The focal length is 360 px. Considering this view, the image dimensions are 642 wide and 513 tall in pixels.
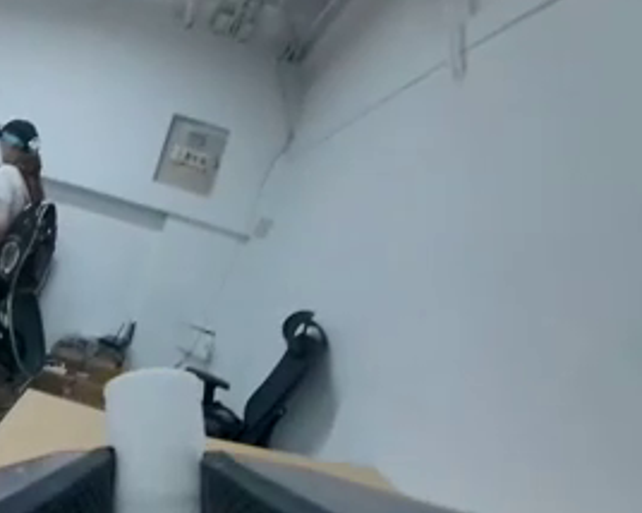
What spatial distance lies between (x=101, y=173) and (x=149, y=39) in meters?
1.236

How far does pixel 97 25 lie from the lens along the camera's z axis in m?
2.307

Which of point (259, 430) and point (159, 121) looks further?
point (159, 121)

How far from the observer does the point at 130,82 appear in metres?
2.465

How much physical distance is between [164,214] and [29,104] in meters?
1.465

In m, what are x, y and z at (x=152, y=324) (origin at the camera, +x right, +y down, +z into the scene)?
(-1.330, 0.566, 2.667)

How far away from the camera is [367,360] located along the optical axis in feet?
4.385

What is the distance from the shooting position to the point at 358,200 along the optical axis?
1.781 m

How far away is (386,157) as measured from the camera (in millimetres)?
1664

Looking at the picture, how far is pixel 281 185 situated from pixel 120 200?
1287 millimetres

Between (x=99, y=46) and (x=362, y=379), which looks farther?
(x=99, y=46)

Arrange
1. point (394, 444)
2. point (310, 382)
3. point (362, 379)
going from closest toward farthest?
1. point (394, 444)
2. point (362, 379)
3. point (310, 382)

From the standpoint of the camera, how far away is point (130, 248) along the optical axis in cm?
257.5

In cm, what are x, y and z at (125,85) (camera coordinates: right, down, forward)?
(-144.8, -143.0, 244.9)

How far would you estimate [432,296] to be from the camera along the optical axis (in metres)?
1.188

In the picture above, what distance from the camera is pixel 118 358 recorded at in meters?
2.415

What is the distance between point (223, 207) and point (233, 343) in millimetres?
1099

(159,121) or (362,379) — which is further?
(159,121)

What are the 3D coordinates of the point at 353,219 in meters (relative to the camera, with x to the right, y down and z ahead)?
(0.151, -0.170, 1.760)

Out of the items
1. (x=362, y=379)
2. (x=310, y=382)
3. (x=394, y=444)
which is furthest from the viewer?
(x=310, y=382)

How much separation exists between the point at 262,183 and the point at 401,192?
1.725m

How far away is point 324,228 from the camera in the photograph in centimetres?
199.7

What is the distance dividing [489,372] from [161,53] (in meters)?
3.045
